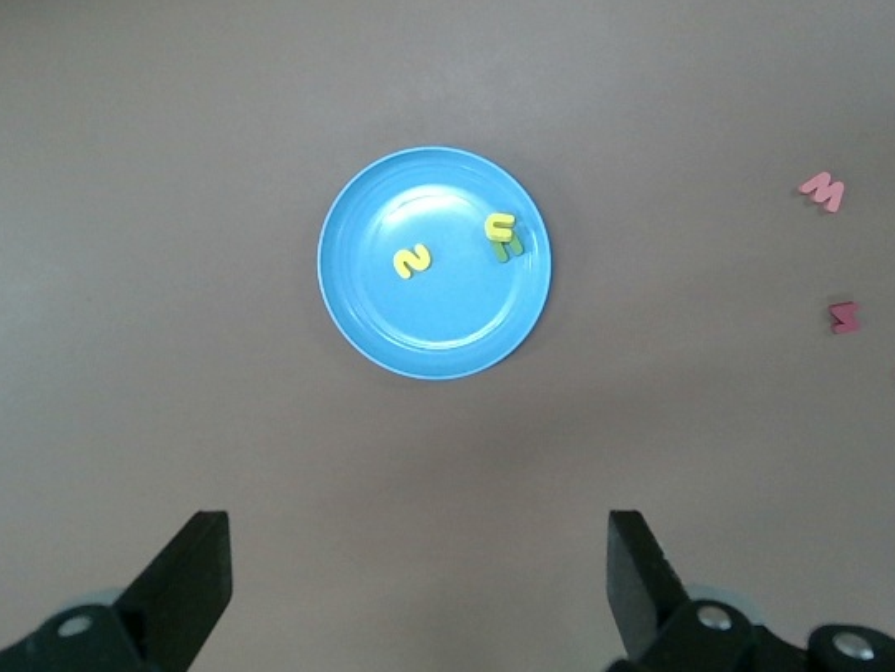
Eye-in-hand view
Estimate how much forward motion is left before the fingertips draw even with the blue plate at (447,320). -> 400 mm.
